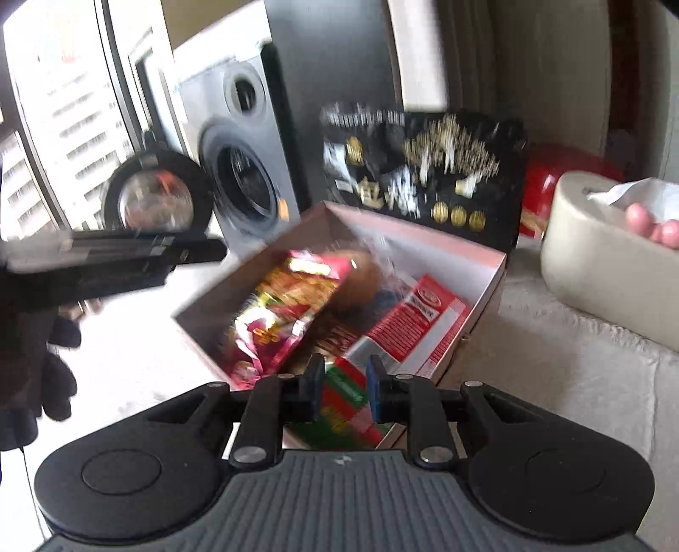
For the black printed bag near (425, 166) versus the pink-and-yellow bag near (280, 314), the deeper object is the black printed bag.
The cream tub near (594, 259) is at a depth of 0.20m.
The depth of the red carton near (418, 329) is 0.22m.
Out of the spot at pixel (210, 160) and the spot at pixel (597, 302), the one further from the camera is the spot at pixel (210, 160).
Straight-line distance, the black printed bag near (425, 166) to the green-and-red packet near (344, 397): 0.24m.
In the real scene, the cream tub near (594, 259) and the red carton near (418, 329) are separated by 0.17m, point to point.
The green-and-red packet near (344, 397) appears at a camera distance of 0.18m.
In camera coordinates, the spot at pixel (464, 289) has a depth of 0.26m.
